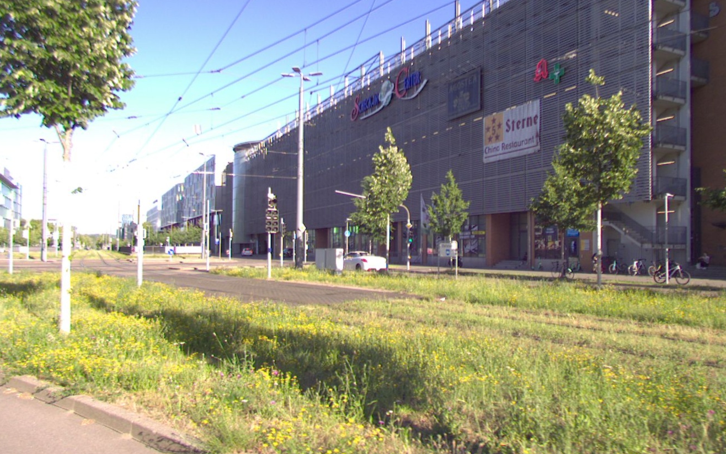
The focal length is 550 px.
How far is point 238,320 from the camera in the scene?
1145cm

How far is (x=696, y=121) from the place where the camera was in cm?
3723

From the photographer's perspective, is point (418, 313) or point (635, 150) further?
point (635, 150)

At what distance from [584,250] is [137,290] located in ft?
103

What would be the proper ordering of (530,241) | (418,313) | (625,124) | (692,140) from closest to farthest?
1. (418,313)
2. (625,124)
3. (692,140)
4. (530,241)

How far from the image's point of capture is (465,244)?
51664 millimetres

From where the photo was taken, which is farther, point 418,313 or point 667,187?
point 667,187

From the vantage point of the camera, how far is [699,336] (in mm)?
9840

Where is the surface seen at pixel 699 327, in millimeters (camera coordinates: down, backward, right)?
(1977, -10942, 6840)

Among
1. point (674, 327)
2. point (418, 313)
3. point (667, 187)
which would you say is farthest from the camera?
point (667, 187)

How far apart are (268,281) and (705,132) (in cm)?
3075

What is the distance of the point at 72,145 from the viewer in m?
8.21

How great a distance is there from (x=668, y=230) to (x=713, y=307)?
25.0m

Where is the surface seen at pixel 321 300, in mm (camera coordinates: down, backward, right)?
(2145, -16384, -1224)

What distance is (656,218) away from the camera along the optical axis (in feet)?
117

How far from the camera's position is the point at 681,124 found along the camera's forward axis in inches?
1403

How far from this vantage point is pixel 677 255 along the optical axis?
114 feet

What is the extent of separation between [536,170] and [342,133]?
39.5 meters

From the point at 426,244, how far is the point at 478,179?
10.7m

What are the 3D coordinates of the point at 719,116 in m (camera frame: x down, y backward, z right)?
(-7.06, -35.79, 23.60)

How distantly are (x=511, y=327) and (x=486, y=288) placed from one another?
7875 millimetres

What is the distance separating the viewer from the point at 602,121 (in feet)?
53.5

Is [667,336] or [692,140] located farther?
[692,140]
